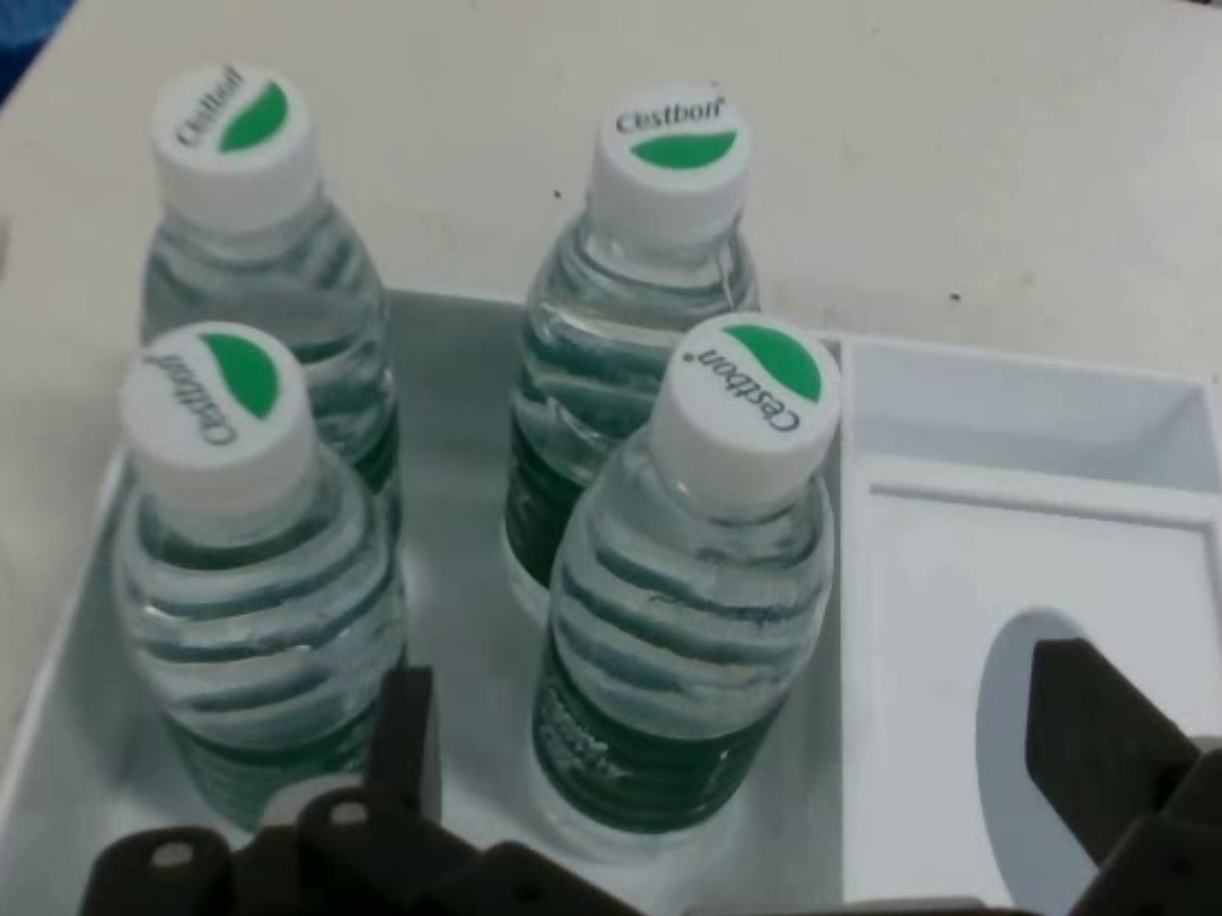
| depth of the white cap (mm) | 231 |
| width of the white cap in scene (mm) | 30 |
